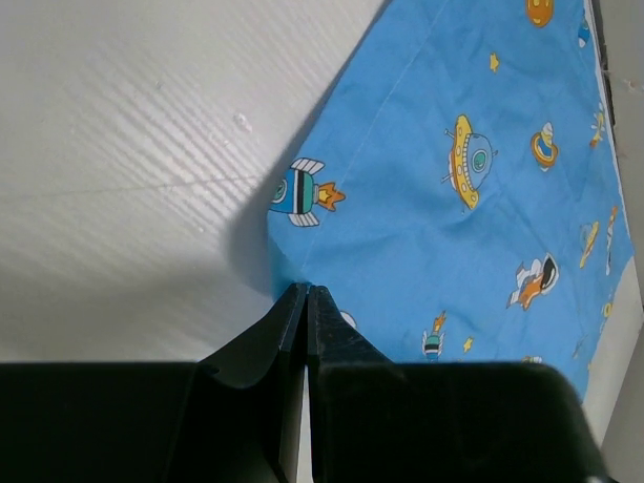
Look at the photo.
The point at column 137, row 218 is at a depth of 13 centimeters.
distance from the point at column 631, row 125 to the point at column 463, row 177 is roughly 36 centimeters
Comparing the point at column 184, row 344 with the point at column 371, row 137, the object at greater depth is the point at column 371, row 137.
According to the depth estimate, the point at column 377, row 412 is 3 centimeters from the camera.
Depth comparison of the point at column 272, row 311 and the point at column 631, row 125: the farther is the point at column 631, row 125.
